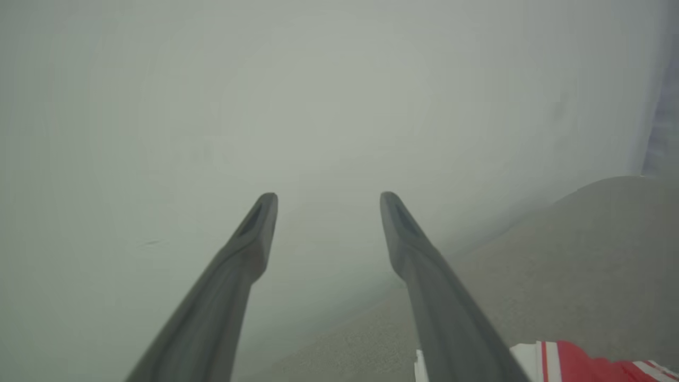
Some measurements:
<question>Given pixel x=564, y=83 and pixel x=219, y=72, return the one closer to the camera. Tell me briefly.</question>
<answer>Pixel x=219, y=72 is in front.</answer>
<question>Pixel x=125, y=364: less than 300 mm from camera?</question>
<answer>no</answer>
<question>Estimate, in the real 3D scene, the distance from pixel x=500, y=157 to pixel x=219, y=72. Answer in millimetres. Tell me briefly.</question>
<answer>~534 mm</answer>
<question>Of the two, pixel x=64, y=55 and pixel x=442, y=328, which one is farther back? Tell me briefly.</question>
<answer>Pixel x=64, y=55, it's more distant.</answer>
